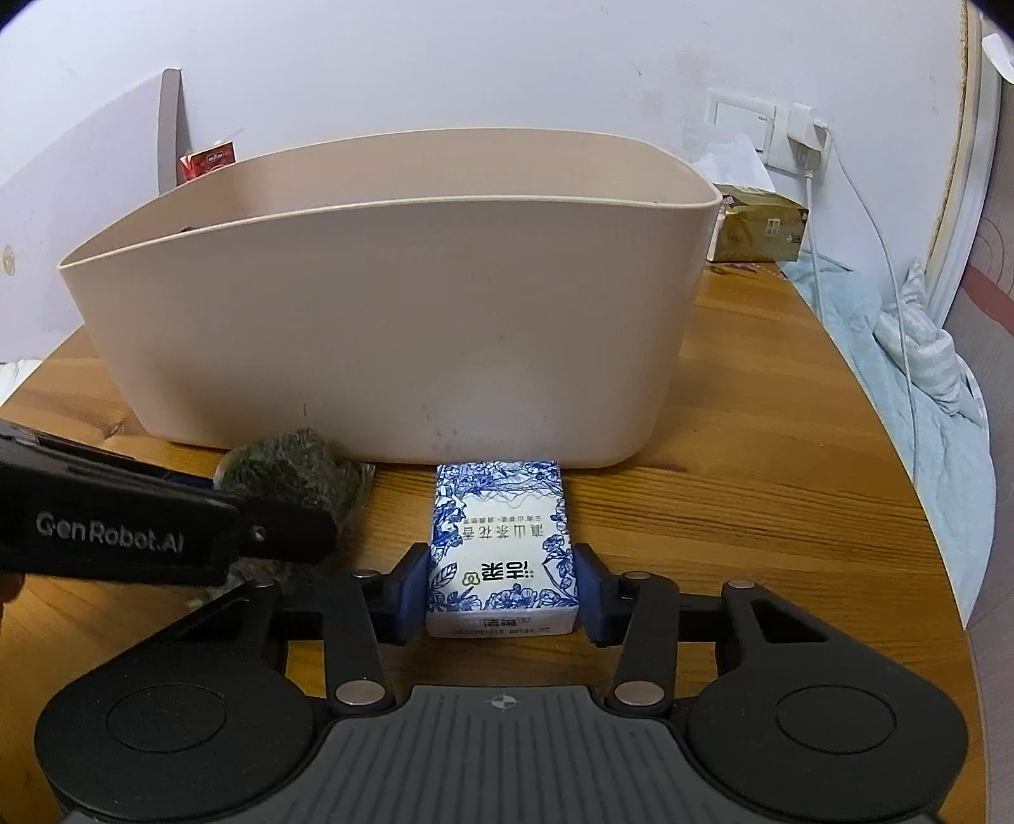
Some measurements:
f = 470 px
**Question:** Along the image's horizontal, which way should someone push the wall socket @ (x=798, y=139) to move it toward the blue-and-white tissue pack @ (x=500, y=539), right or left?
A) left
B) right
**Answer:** A

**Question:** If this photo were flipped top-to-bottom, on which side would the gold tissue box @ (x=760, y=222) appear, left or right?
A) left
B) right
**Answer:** B

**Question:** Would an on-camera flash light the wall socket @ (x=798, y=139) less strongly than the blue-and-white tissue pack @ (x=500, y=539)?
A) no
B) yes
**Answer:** B

